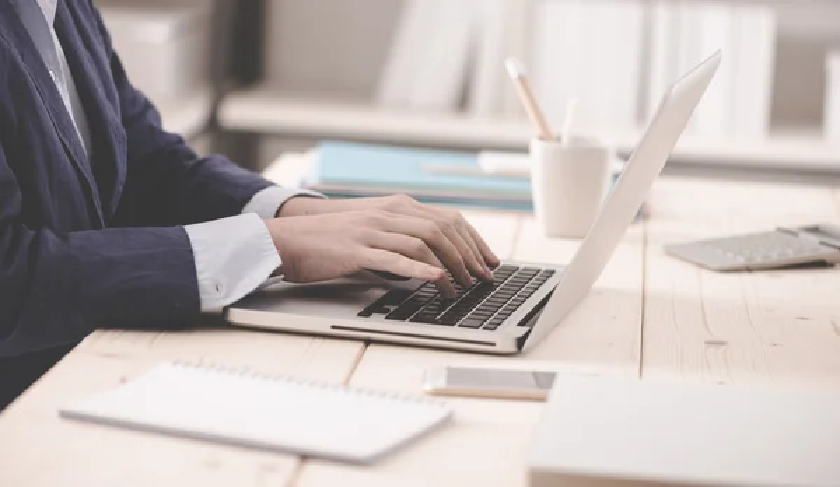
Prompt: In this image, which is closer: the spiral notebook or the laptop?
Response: the spiral notebook

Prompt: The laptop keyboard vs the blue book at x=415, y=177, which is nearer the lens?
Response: the laptop keyboard

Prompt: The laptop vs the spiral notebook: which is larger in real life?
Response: the laptop

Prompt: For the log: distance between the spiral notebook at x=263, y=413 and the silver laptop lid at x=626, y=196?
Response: 34 cm

